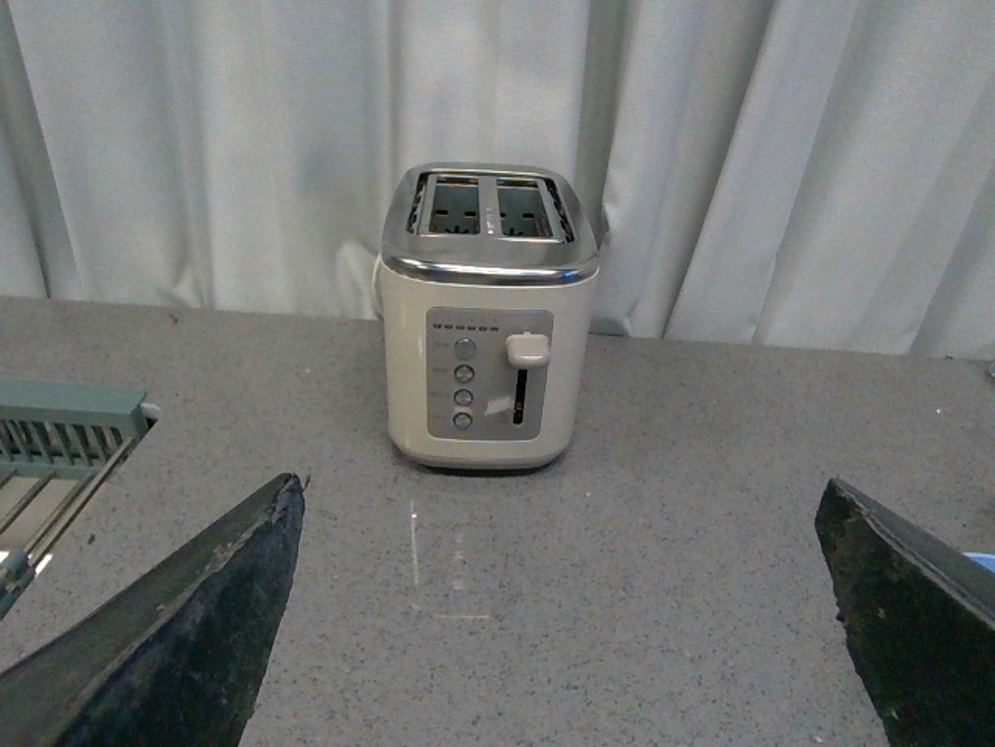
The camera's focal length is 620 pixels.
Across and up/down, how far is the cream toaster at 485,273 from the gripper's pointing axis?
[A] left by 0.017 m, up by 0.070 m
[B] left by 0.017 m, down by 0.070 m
B
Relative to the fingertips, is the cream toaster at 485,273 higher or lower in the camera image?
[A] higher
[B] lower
A
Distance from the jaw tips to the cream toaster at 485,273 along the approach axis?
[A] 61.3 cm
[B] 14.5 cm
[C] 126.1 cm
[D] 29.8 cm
D
